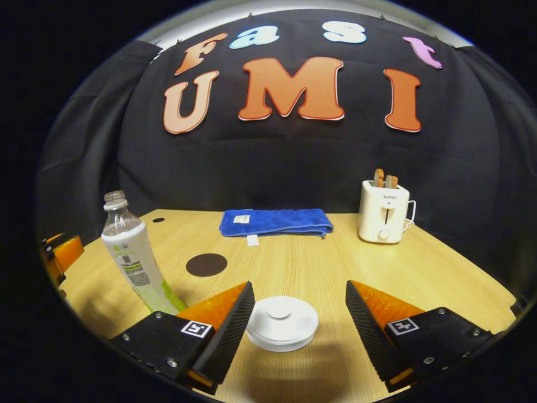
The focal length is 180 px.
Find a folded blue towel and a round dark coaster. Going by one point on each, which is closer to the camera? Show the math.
Folded blue towel: at (273, 223), depth ~ 53.5 cm
Round dark coaster: at (206, 264), depth ~ 32.8 cm
Comparison: 32.8 < 53.5
Answer: round dark coaster
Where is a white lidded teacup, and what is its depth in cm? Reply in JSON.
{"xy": [281, 323], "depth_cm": 13.7}
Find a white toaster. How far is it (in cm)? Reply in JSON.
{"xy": [384, 211], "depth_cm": 42.0}
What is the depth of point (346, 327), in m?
0.184
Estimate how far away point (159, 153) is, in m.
0.572
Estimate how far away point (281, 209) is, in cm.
68.4
